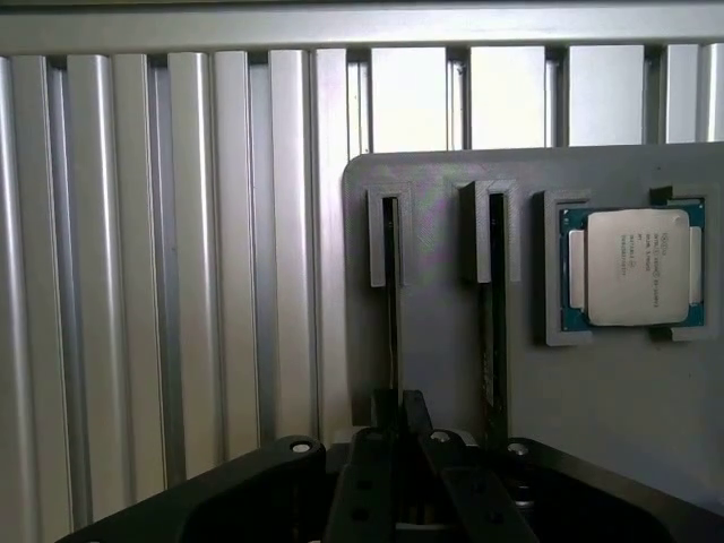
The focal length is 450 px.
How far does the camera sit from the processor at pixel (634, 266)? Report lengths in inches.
6.3 in
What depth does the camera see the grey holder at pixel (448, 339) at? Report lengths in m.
0.174 m
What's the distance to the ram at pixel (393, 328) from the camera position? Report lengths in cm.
17.3 cm
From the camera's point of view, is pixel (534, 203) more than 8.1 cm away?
Yes
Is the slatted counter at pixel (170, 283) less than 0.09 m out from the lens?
No
